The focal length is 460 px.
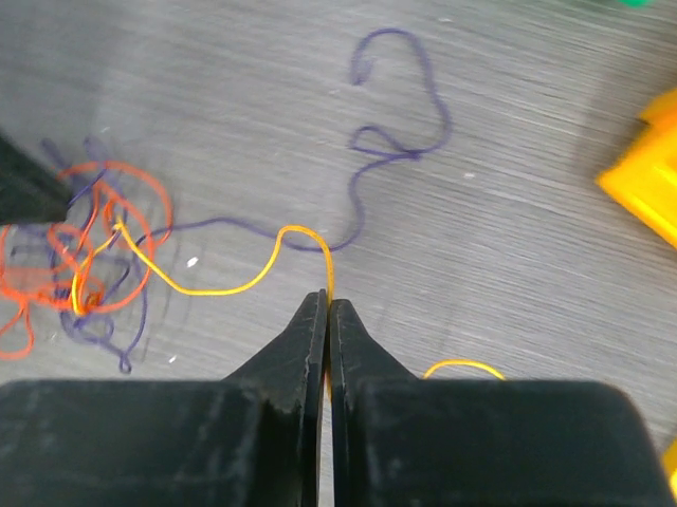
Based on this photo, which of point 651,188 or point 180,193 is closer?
point 651,188

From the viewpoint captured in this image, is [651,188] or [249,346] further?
[249,346]

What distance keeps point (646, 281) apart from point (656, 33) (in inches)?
5.61

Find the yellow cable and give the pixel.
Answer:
[203,293]

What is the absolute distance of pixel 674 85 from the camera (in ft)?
0.853

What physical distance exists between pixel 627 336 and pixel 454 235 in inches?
4.71

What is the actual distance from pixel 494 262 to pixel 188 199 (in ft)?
0.614

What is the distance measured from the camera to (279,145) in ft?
0.893

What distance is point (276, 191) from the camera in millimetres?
274

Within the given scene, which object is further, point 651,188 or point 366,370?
point 651,188

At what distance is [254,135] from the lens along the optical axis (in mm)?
272

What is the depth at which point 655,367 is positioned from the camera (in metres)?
0.270

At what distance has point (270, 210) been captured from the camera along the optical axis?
0.902ft

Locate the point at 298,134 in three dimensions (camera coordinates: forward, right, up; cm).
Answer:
(27.1, -2.4, 7.1)

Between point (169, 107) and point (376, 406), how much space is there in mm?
280

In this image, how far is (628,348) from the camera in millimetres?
270

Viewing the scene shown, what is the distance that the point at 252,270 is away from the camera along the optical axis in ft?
0.911

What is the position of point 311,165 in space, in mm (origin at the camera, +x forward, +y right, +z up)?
(272, -16, 52)
